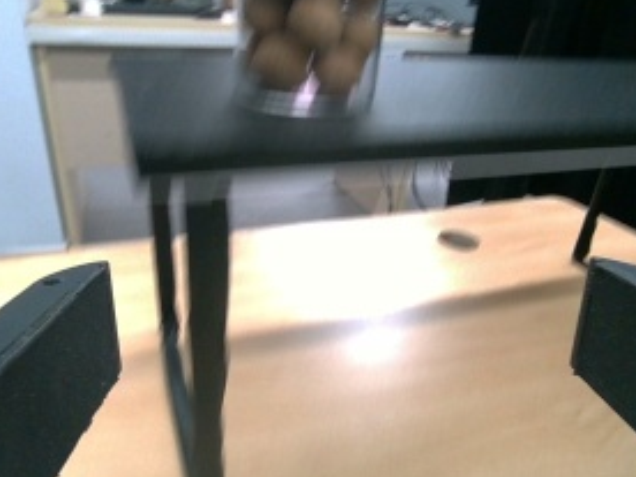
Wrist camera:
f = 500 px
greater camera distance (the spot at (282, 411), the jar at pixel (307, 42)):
the spot at (282, 411)
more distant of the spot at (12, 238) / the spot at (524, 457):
the spot at (12, 238)
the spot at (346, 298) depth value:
46.1 centimetres
